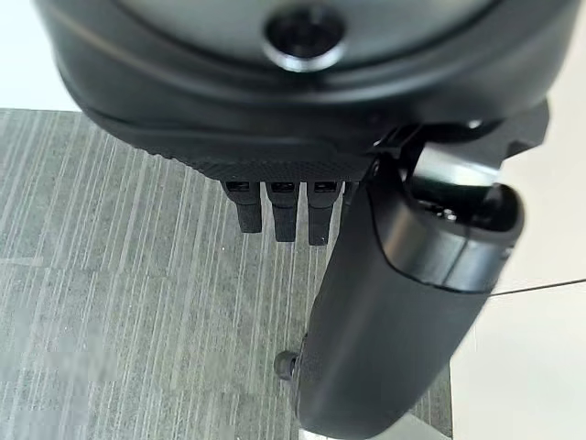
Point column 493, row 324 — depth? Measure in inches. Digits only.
18.7
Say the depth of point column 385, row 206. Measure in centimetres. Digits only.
6.2
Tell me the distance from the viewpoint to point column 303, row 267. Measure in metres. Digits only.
0.638
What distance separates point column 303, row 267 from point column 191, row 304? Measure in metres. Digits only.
0.253
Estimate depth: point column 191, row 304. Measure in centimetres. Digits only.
59.5
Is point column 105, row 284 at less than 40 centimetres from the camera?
No.
